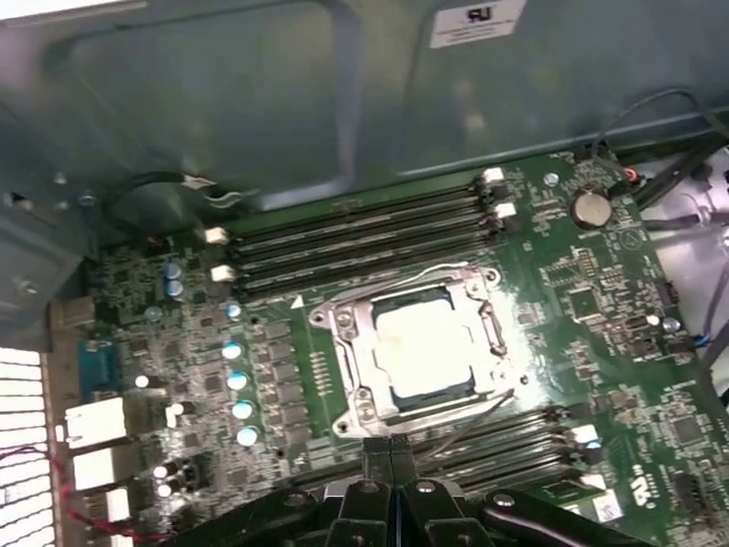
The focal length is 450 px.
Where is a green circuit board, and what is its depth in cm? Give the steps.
Position in the image: (613, 426)
Opposite edges: (117, 349), (693, 349)
Size in pixels = 693 - 117 = 576 px
Actual size ≈ 29.7 cm
Distance = focal length × actual size / size in pixels = 450 × 29.7 / 576 = 23.2 cm
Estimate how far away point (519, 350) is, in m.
0.233
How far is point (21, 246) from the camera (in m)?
0.156
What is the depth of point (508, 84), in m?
0.189
